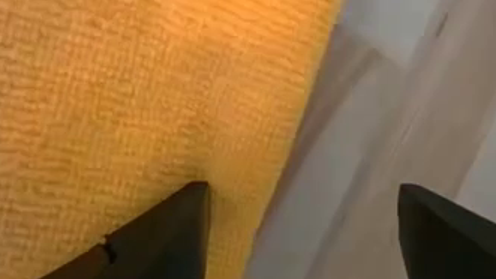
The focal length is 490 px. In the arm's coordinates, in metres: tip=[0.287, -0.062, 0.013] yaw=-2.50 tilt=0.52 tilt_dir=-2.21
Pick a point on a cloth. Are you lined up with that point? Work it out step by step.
Cloth: pixel (57, 0)
Where the gripper would land: (276, 186)
Error right in the picture: about -0.046 m
Error up in the picture: about 0.045 m
Picture right, in the arm's axes = (cos(yaw), sin(yaw)) = (cos(-2.50), sin(-2.50)) = (-0.801, -0.598)
Picture up, in the arm's axes = (-sin(yaw), cos(yaw)) = (0.598, -0.801)
Move = error right * picture right + error up * picture up = -0.046 * (-0.801, -0.598) + 0.045 * (0.598, -0.801) = (0.064, -0.009) m
New position = tip + move = (0.287, -0.062) + (0.064, -0.009) = (0.351, -0.071) m
Distance to move = sqrt(0.064^2 + (-0.009)^2) = 0.065 m
Lined up (within 0.02 m)? 0.065 >= 0.02, so no
